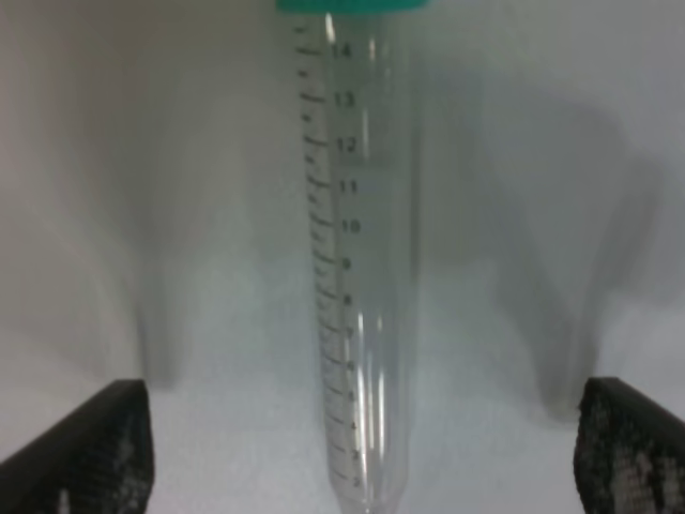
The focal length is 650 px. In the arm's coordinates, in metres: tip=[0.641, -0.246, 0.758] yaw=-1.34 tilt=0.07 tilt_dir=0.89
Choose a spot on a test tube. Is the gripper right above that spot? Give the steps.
Test tube: at (359, 268)
Going straight down, the gripper lands at: (357, 396)
Error right in the image ≈ 0.000 m
Error up in the image ≈ 0.028 m
Image right, in the arm's axes = (cos(yaw), sin(yaw)) = (cos(-1.34), sin(-1.34)) = (0.229, -0.973)
Image up, in the arm's axes = (-sin(yaw), cos(yaw)) = (0.973, 0.229)
Move = error right × image right + error up × image up = 0.000 × (0.229, -0.973) + 0.028 × (0.973, 0.229) = (0.027, 0.006) m
New position = tip + move = (0.641, -0.246) + (0.027, 0.006) = (0.668, -0.240) m
Length of the move = √(0.027² + 0.006²) = 0.028 m
Lined up (within 0.02 m)? 0.028 ≥ 0.02, so no
